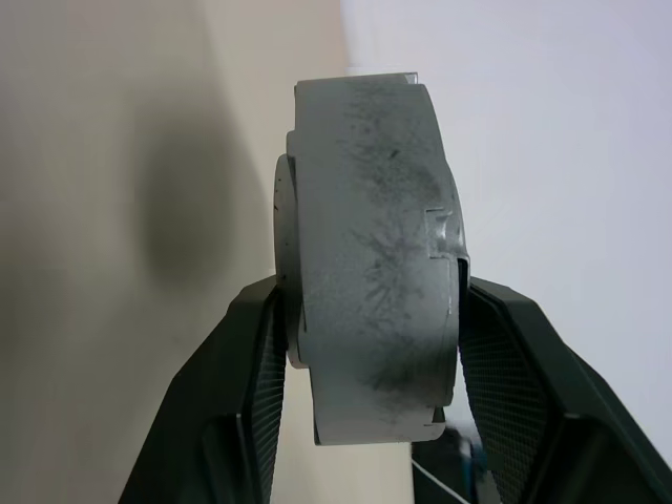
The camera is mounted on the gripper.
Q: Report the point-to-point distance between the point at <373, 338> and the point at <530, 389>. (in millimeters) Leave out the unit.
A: 27
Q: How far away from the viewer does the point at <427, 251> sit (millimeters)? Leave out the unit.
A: 75
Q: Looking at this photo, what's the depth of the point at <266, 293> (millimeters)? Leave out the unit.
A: 87
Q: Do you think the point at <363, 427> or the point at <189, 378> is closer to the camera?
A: point at <189, 378>
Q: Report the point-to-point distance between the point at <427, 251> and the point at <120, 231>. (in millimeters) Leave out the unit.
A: 70
